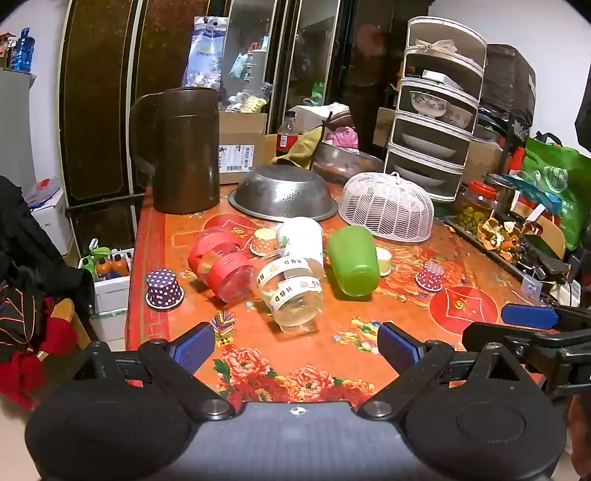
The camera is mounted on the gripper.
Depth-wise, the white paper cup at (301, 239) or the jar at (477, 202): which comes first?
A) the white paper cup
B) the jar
A
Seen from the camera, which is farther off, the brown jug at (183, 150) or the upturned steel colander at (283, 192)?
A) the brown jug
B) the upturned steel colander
B
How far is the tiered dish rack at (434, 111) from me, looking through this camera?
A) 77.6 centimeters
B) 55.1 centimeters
B
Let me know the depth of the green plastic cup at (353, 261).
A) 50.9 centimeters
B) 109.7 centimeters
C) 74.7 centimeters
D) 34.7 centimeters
D
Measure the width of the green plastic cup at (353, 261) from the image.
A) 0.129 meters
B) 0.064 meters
B
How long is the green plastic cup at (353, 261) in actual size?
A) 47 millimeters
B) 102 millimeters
B
